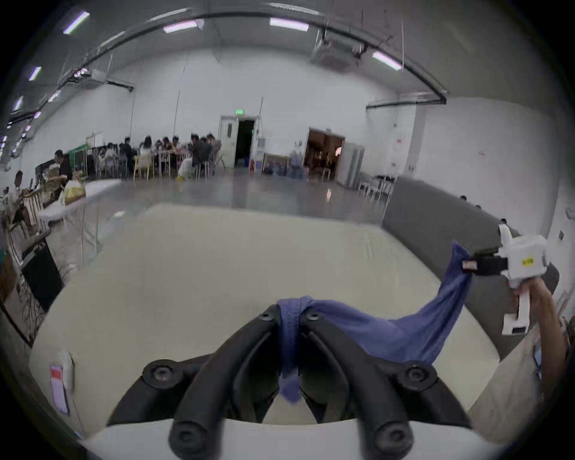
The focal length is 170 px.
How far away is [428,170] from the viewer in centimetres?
531.5

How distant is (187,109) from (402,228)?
25.029 feet

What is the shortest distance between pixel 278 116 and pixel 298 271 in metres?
6.68

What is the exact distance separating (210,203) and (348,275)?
8.490 feet

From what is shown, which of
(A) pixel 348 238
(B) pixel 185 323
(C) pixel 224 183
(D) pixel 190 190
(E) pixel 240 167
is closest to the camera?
(B) pixel 185 323

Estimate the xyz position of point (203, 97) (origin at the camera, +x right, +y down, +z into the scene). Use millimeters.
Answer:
(-3234, -5090, 4689)

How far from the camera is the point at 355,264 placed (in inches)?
33.17

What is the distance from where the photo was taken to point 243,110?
17.371 ft

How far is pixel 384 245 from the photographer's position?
1.10m

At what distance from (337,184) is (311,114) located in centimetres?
311.6

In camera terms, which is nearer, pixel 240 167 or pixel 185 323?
pixel 185 323

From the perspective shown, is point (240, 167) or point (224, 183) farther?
point (240, 167)

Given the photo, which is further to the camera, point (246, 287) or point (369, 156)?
point (369, 156)

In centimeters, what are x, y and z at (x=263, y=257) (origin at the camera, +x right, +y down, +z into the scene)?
(-11.3, 12.5, 78.7)

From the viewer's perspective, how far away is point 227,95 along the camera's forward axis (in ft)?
16.01

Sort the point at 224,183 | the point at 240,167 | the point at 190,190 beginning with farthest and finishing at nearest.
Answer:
the point at 240,167 > the point at 224,183 > the point at 190,190

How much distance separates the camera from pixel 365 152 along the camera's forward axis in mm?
6669

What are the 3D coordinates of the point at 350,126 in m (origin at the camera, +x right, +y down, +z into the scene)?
(2.677, -4.436, 6.099)

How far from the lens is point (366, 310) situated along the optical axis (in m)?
0.57

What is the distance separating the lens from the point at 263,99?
5190 millimetres

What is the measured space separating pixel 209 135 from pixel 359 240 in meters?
5.29

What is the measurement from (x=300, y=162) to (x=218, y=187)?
3.77 m

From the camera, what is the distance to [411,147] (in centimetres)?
549.4
